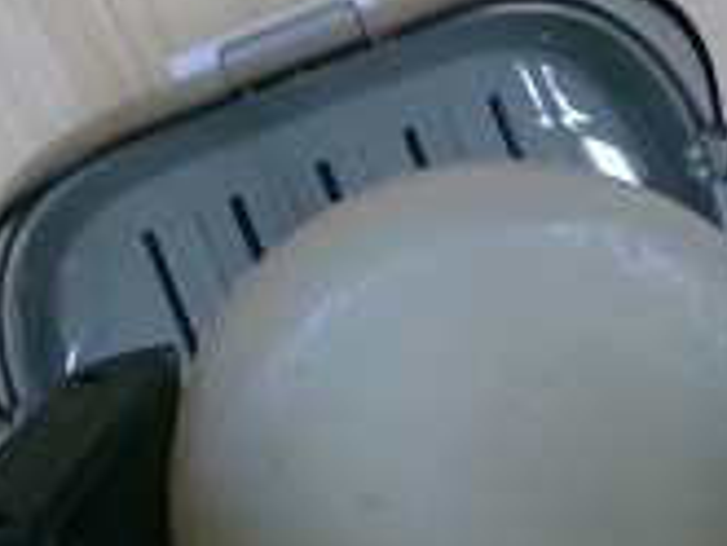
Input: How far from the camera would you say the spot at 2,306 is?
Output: I'd say 17.3 cm.
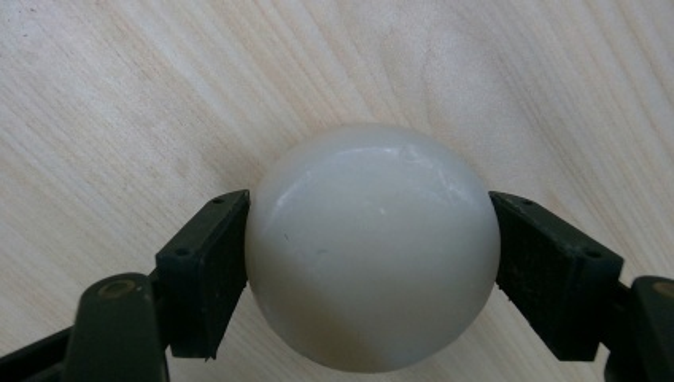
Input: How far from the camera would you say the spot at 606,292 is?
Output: I'd say 6.6 cm.
